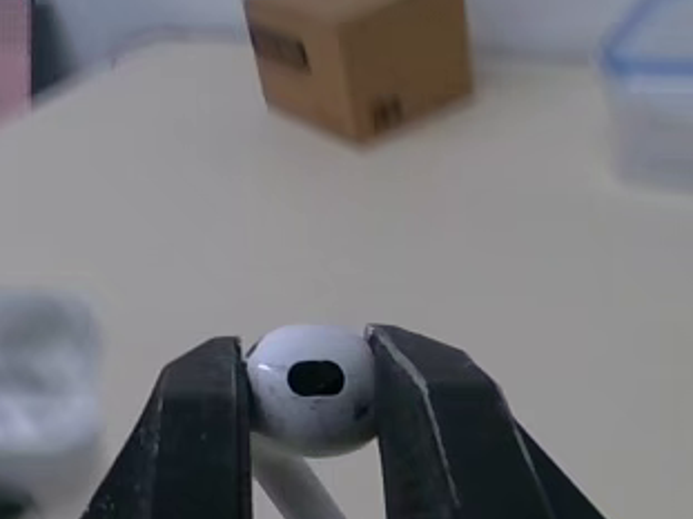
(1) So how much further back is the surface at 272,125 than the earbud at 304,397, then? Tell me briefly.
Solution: The surface at 272,125 sits 59.6 cm further back.
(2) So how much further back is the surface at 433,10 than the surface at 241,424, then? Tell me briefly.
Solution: The surface at 433,10 sits 53.2 cm further back.
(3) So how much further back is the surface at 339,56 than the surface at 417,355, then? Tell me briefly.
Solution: The surface at 339,56 sits 50.0 cm further back.
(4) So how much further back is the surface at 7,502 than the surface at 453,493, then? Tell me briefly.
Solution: The surface at 7,502 sits 13.5 cm further back.
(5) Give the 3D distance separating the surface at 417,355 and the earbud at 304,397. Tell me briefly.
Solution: Straight line: 1.3 cm.
